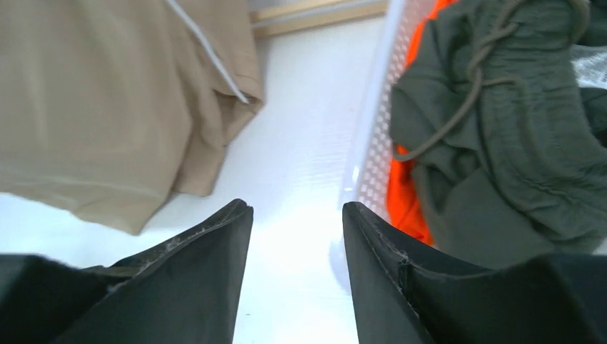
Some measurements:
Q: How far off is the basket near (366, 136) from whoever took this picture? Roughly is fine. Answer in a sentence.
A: The depth is 25 cm.
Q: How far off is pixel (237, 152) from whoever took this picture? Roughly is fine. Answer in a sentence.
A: The depth is 42 cm.
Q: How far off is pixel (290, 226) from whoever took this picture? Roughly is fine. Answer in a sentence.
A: The depth is 36 cm.
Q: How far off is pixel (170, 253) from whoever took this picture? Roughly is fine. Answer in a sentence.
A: The depth is 8 cm.
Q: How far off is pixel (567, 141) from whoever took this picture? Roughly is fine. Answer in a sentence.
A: The depth is 18 cm.
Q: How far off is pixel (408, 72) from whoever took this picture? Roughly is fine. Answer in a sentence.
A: The depth is 25 cm.
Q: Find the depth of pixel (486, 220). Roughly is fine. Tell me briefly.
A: 21 cm from the camera.
